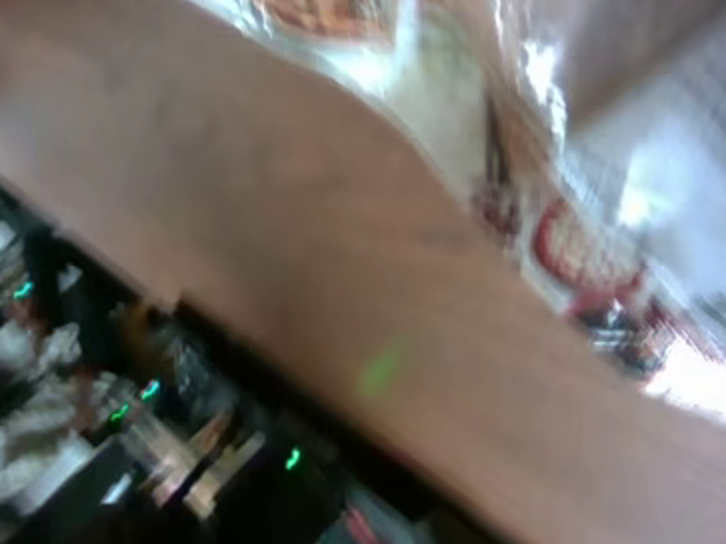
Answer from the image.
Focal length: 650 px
<question>Checking: how far is the surface at (405,387) from my camera right now in mm?</question>
<answer>282 millimeters</answer>
<question>What's the z-distance of the surface at (159,41) from the camera in mm?</question>
<answer>229 millimeters</answer>
<question>Range to the surface at (305,227) in mm?</question>
<answer>248 millimeters</answer>
<question>Can you see whether the surface at (111,127) or the surface at (343,245) is farther from the camera?</question>
<answer>The surface at (111,127)</answer>
<question>is the surface at (205,117) closer than 500 millimeters to the camera</question>
<answer>Yep</answer>
<question>The surface at (205,117) is how far from the surface at (305,227) in mm?</question>
<answer>56 millimeters</answer>
